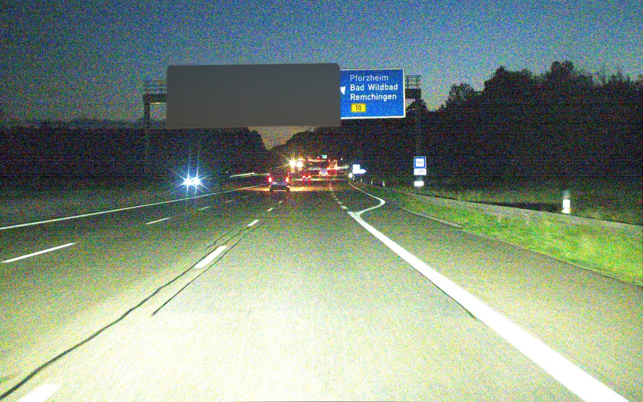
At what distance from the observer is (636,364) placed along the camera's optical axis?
9482 millimetres

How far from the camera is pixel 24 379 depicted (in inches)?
327

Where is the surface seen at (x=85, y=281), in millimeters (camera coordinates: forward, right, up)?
(15929, -3252, -1171)

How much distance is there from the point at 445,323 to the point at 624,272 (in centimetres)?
764

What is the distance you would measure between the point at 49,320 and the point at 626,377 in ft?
19.3

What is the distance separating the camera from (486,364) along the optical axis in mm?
9398

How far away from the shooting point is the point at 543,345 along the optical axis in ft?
34.3

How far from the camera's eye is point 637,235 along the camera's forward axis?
1990 centimetres

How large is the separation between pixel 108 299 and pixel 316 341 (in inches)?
157

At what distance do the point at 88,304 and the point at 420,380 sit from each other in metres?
5.79

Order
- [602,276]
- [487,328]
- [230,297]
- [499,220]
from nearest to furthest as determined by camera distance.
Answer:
[487,328] < [230,297] < [602,276] < [499,220]

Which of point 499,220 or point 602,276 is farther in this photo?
point 499,220

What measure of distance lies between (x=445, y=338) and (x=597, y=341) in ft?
4.66

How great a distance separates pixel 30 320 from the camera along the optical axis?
38.3 feet

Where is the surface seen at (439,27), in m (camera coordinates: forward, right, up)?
(79.99, 8.39, 11.75)

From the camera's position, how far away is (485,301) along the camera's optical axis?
14053 mm

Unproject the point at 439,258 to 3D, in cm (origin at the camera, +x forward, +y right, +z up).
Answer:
(2122, 221, -113)

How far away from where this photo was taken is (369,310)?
12906mm

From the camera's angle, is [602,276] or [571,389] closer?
[571,389]

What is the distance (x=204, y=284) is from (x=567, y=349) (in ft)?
22.1

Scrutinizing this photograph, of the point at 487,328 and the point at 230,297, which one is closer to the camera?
the point at 487,328

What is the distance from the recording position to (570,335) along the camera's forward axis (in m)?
11.1

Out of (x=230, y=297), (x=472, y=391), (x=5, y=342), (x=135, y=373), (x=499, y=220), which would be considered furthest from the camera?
(x=499, y=220)
